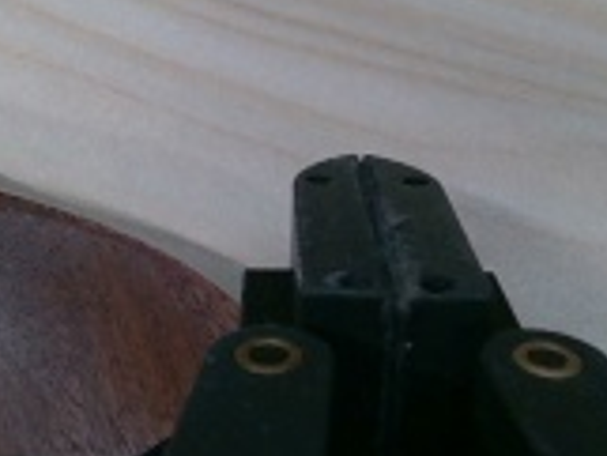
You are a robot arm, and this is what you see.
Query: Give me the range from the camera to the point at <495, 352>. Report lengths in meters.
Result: 0.072 m
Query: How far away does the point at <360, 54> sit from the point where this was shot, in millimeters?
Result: 134 mm
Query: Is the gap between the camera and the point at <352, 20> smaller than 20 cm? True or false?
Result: true
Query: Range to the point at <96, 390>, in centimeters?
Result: 9.1 cm
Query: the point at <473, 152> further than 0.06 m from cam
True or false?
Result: true
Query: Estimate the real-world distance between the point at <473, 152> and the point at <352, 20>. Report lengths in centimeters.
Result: 3.0 cm
